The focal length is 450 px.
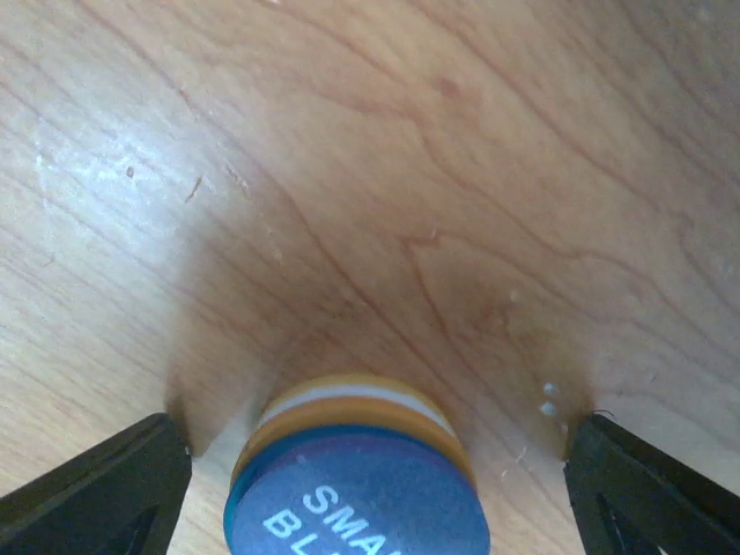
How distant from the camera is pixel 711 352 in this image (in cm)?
8.8

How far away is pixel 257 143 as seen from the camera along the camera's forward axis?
0.07 m

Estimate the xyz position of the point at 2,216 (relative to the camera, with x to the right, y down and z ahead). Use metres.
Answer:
(-0.066, -0.011, 0.080)

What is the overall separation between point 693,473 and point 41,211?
0.11 meters

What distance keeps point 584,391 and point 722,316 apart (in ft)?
0.09

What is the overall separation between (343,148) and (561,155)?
0.04 m

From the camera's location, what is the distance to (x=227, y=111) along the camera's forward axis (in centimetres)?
7.3

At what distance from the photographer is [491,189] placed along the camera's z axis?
0.252ft

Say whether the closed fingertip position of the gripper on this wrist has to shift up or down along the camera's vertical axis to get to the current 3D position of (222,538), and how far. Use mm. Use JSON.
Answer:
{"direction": "down", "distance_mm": 30}

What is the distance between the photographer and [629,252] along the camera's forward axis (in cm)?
8.1

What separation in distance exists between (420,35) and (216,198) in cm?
4.2

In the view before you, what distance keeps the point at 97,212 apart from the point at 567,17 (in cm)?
8.3

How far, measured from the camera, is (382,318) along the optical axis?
0.09m

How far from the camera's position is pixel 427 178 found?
76mm

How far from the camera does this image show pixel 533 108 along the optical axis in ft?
0.24

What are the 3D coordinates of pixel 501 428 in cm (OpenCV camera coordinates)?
(2.8, 3.2, 9.5)

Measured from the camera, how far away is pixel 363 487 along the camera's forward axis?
0.07 m

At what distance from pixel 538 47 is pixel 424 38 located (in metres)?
0.02

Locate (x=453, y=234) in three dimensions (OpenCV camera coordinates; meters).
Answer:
(0.015, -0.008, 0.080)

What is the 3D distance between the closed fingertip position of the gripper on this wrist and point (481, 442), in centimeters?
2.3

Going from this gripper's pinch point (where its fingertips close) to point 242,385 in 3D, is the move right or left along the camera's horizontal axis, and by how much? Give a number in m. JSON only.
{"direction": "left", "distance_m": 0.027}

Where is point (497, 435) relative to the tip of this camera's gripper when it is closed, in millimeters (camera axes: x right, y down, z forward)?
(26, 0, 1)
